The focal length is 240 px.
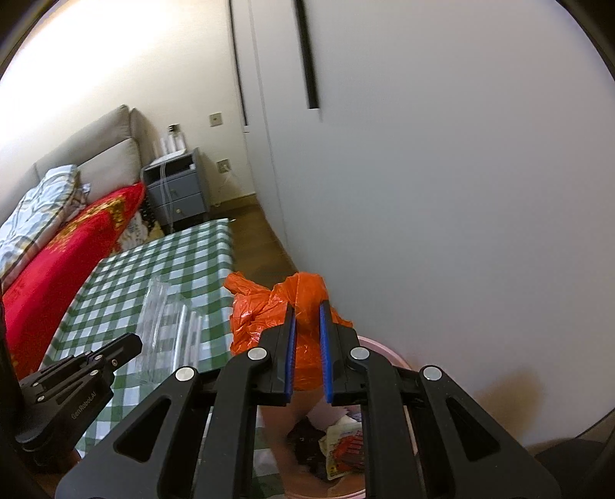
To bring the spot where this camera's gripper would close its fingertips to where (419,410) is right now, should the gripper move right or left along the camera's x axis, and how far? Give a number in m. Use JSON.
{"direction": "right", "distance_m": 0.035}

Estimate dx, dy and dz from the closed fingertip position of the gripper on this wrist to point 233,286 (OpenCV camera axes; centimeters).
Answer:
(-7.1, -0.4, 8.4)

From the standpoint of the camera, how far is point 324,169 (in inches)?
14.34

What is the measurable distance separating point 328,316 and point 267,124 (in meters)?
0.710

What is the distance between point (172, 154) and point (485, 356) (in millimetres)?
1671

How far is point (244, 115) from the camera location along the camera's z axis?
1.014m

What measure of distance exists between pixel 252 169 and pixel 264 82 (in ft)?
2.829

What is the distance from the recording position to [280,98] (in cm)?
45.7

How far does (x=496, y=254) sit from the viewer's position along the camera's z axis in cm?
12.5

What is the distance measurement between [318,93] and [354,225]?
0.205 metres

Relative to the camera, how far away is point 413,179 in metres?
0.189

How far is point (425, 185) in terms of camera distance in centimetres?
17.6

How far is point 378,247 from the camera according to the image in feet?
0.933

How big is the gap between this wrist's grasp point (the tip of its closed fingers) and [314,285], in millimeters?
19

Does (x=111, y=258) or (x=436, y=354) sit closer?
(x=436, y=354)

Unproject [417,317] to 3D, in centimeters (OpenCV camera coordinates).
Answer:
(12.4, 7.3, 23.8)

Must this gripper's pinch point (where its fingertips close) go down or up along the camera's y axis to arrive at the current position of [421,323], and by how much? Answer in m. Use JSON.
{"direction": "down", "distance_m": 0.043}

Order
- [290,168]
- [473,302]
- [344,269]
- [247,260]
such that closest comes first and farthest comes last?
[473,302] → [344,269] → [290,168] → [247,260]

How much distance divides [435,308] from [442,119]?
6.82 inches

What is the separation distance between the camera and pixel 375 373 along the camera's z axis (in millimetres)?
67

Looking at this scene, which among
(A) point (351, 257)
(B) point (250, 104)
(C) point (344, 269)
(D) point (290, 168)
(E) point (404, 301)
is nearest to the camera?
(E) point (404, 301)

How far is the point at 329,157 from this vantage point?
13.19 inches

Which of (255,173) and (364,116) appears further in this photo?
(255,173)

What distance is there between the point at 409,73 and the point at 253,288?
0.224 metres

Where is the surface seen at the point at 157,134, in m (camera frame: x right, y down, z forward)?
(-1.003, -0.793, 1.206)

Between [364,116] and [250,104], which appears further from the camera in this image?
[250,104]

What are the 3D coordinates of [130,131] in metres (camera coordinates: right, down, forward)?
(-1.069, -0.732, 0.983)
